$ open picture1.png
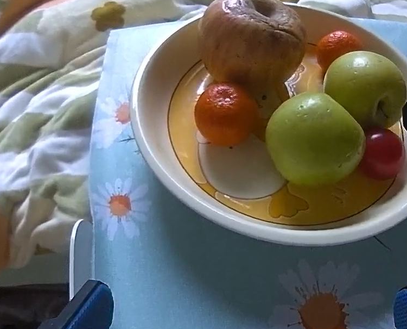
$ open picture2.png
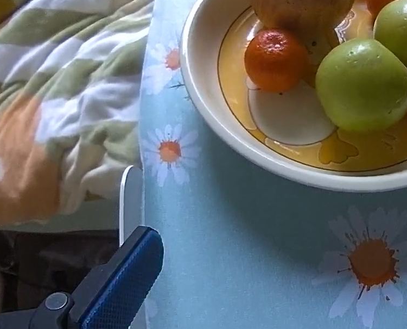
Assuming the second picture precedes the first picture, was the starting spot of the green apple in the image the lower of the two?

No.

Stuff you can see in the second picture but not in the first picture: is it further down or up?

Down.

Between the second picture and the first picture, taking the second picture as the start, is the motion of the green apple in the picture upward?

No.

